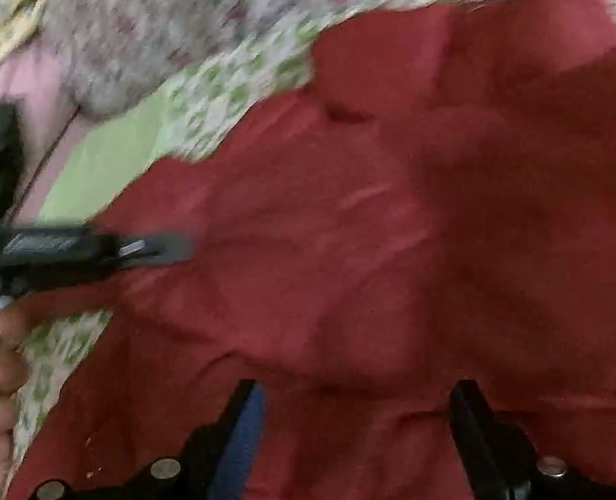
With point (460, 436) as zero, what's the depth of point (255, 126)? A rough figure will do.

26 cm

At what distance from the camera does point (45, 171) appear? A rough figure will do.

70 cm

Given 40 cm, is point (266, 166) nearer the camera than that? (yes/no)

Yes

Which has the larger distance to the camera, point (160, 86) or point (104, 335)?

Point (160, 86)

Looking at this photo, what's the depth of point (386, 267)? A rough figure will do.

20 cm

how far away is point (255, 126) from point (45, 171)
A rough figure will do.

60 cm

